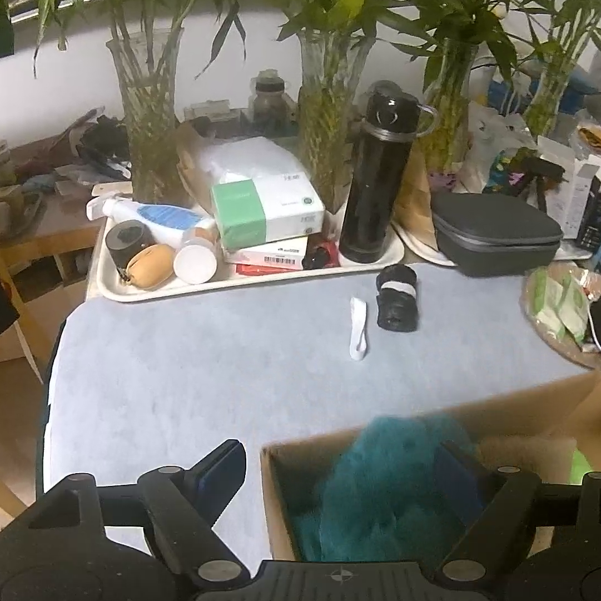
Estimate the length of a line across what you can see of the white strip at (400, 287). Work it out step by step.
Real size: about 4.2 cm
Opposite edges: (383, 283), (416, 292)
Apparent size = sqrt((416 - 383)^2 + (292 - 283)^2) = 34 px
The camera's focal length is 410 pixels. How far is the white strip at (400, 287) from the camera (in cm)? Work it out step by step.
Distance from the camera = focal length * real size / apparent size = 410 * 4.2 / 34 = 50.6 cm
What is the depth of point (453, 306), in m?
0.539
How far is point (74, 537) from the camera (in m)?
0.060
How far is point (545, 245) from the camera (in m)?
0.553
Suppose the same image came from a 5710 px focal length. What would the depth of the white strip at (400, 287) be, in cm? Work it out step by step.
Distance from the camera = focal length * real size / apparent size = 5710 * 4.2 / 34 = 705.4 cm
